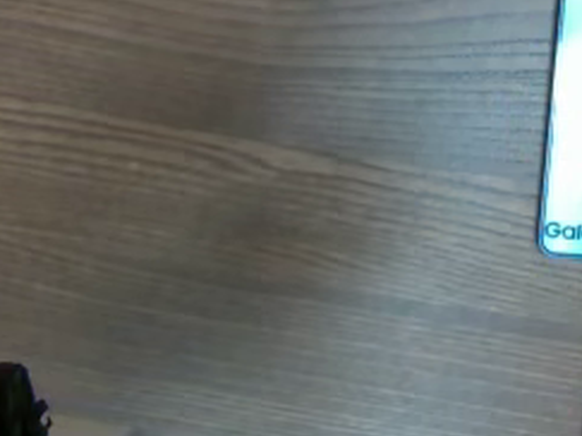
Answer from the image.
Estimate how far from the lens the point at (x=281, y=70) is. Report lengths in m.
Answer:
Along the camera's viewing axis, the point at (x=281, y=70) is 0.413 m out.
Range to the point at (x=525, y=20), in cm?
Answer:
Looking through the camera, the point at (x=525, y=20) is about 39.9 cm away.
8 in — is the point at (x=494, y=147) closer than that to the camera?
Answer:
No
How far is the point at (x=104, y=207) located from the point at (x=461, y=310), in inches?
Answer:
The actual distance between the point at (x=104, y=207) and the point at (x=461, y=310) is close to 7.8 in.
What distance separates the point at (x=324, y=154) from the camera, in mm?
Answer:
The distance from the camera to the point at (x=324, y=154) is 417 mm.
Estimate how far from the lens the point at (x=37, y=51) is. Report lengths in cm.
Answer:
The range from the camera to the point at (x=37, y=51) is 42.2 cm.
